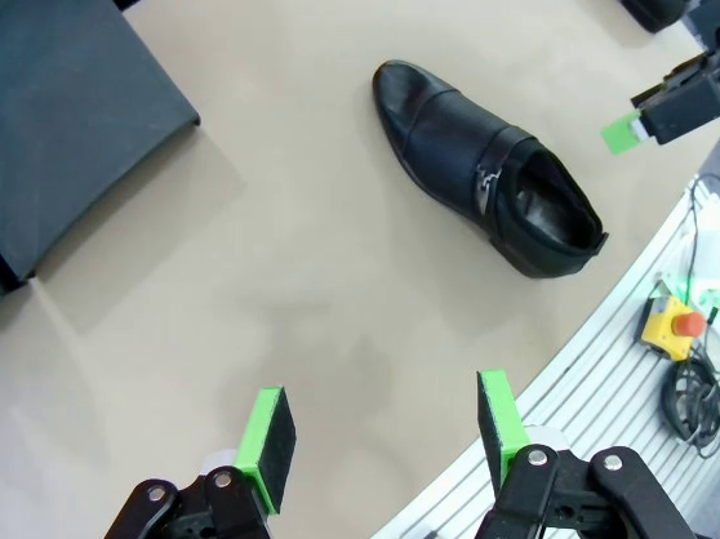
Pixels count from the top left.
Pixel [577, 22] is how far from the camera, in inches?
I'd say 20.6 inches.
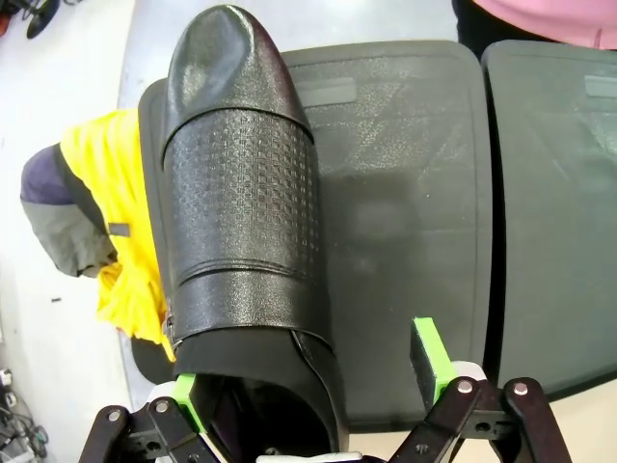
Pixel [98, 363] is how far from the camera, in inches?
I'd say 54.8 inches.
